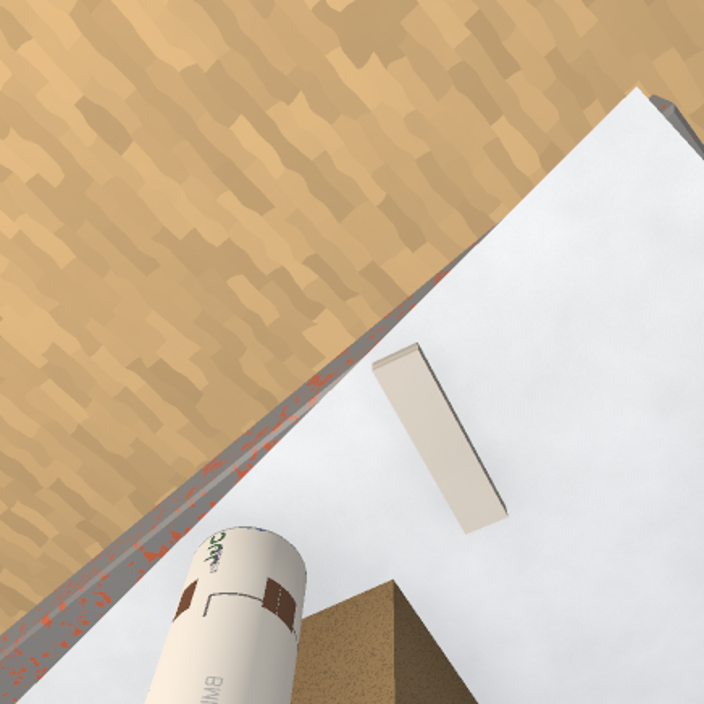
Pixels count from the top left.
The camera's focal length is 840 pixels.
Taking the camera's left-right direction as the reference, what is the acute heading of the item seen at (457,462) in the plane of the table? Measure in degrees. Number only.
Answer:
62
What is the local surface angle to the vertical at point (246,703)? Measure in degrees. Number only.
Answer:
0
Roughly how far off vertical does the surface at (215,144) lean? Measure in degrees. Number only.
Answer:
90
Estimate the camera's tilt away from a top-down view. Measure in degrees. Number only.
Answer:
24
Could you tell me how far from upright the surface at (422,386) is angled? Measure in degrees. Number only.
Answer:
90
